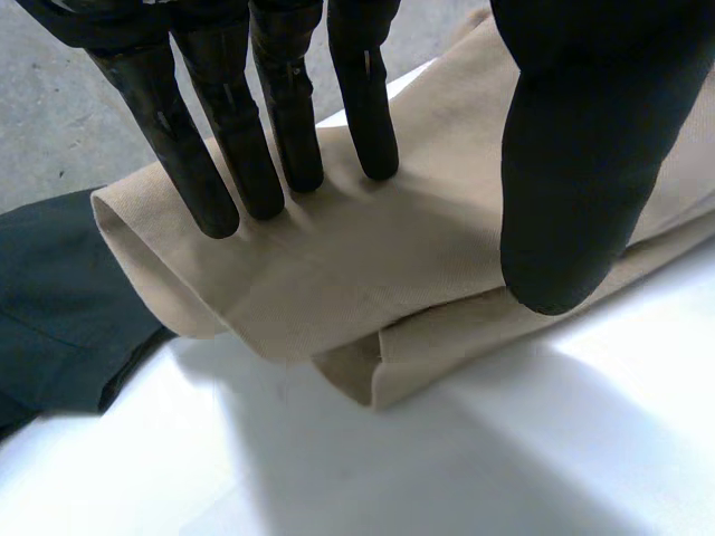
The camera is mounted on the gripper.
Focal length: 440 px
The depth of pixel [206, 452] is 16.3 centimetres.
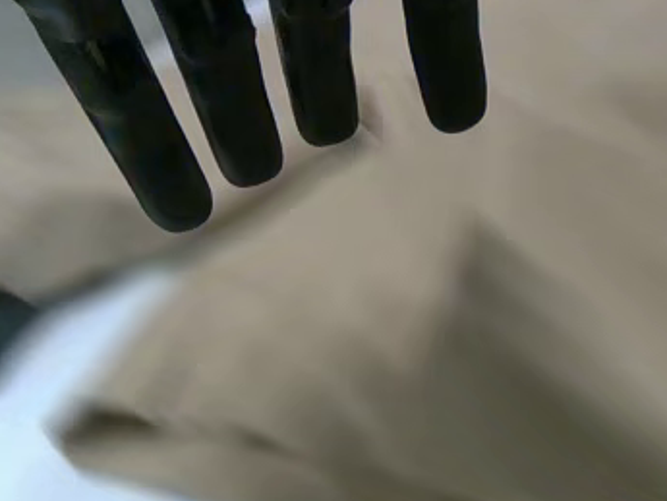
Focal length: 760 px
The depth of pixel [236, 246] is 37.4 centimetres.
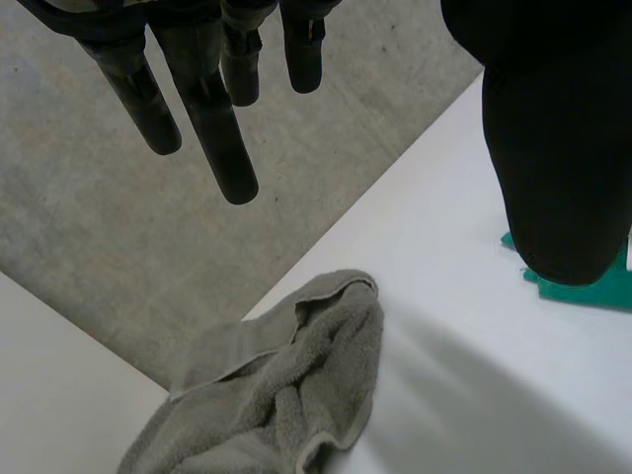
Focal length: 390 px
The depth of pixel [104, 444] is 47.4 centimetres.
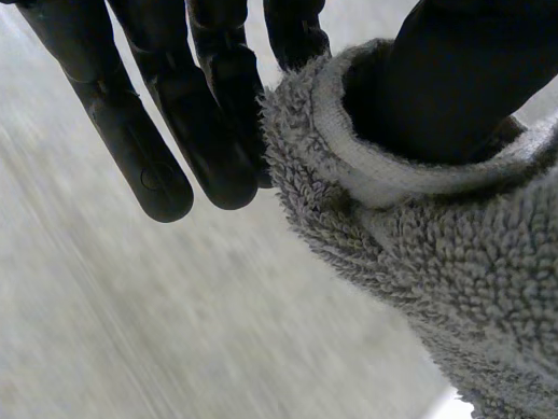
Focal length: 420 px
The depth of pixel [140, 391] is 55.4 centimetres.
